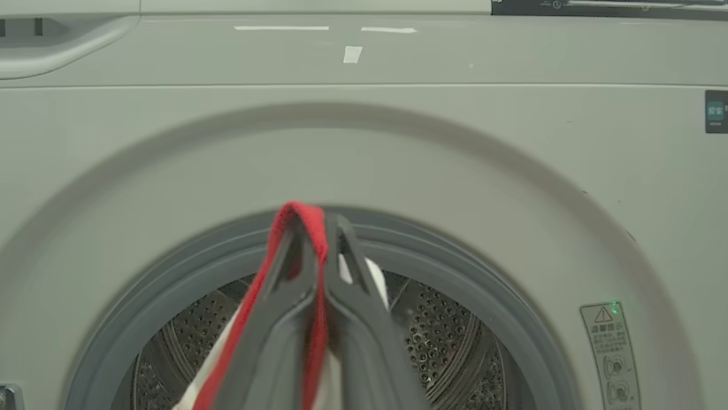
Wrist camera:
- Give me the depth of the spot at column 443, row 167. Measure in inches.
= 9.8
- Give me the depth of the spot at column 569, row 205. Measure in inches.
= 10.1
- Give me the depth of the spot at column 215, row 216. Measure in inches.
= 9.5
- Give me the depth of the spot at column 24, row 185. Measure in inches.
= 8.6
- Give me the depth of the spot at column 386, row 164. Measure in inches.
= 9.6
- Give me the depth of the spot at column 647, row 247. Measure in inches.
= 10.0
